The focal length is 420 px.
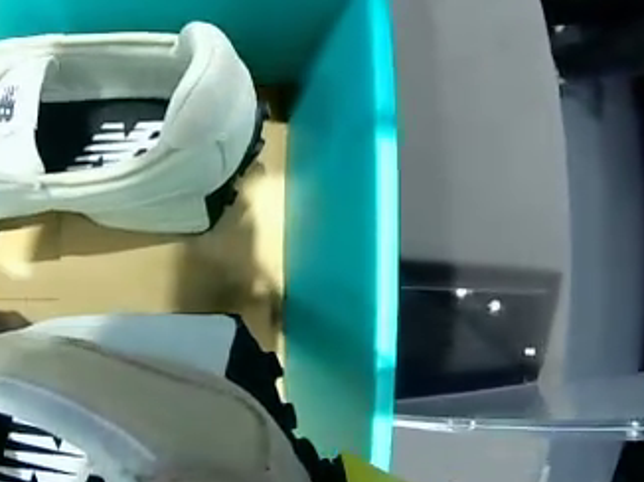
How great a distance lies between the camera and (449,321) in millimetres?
310

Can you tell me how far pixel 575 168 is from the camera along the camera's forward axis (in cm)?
139.7

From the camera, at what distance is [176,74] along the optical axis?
183 millimetres

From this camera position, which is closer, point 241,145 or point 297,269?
point 241,145

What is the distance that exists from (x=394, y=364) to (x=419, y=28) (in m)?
0.29

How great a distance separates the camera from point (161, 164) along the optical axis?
15.3 cm

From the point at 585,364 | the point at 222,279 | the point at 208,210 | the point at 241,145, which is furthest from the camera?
the point at 585,364

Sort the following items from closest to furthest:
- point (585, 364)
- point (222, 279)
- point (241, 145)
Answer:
point (241, 145)
point (222, 279)
point (585, 364)

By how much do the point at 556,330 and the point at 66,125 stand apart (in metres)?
0.42

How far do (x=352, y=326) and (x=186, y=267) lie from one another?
5.20 inches

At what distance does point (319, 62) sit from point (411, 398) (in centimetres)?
24.3

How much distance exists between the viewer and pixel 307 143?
224 millimetres

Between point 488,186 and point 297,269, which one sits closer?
point 297,269

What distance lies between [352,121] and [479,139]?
206 mm

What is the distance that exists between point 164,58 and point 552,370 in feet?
1.31

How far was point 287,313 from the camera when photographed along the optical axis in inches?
10.06

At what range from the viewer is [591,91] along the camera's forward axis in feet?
4.83

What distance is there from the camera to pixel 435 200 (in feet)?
1.02

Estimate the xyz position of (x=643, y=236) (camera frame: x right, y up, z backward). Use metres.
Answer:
(1.495, 0.086, -1.540)

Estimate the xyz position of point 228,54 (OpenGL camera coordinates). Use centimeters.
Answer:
(-3.3, 6.8, -13.7)

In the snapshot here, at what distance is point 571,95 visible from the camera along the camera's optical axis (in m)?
1.42

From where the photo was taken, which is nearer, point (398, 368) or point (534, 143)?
point (398, 368)

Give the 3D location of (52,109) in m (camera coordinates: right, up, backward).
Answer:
(-0.148, 0.079, -0.191)
